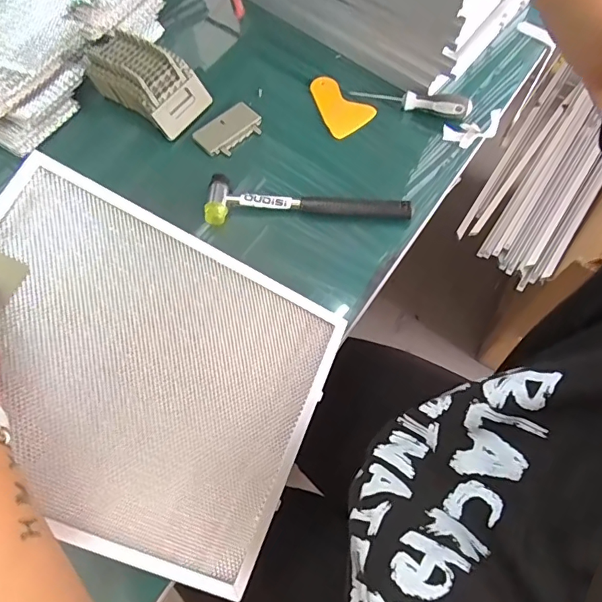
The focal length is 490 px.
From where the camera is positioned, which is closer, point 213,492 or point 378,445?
point 378,445

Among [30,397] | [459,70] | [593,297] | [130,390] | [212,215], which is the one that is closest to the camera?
[593,297]

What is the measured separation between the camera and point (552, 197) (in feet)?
2.165

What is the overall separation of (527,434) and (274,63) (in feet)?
2.365

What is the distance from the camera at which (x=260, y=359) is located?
0.483m

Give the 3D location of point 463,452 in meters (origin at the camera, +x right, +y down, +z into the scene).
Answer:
(0.102, 0.095, 0.306)

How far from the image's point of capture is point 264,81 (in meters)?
0.843

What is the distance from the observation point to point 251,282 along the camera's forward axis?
487 millimetres

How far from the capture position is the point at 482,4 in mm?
505

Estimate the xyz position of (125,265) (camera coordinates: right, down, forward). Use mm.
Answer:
(-161, -32, 447)

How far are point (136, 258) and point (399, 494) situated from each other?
30.7cm

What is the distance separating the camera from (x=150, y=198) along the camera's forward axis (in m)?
0.757

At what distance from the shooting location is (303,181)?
95.5cm

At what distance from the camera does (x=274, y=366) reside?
0.486 metres

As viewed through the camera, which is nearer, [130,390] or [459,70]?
[130,390]

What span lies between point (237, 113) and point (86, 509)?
0.491 meters

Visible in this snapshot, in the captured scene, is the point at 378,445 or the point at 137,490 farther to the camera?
the point at 137,490

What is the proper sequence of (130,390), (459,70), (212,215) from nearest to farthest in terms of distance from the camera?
(130,390)
(212,215)
(459,70)

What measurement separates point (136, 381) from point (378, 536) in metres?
0.259

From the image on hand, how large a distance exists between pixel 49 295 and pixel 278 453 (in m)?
0.253

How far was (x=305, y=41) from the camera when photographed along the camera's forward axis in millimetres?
730

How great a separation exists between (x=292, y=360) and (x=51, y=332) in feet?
0.725

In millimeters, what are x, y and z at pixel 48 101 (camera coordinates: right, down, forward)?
(-317, -250, 610)
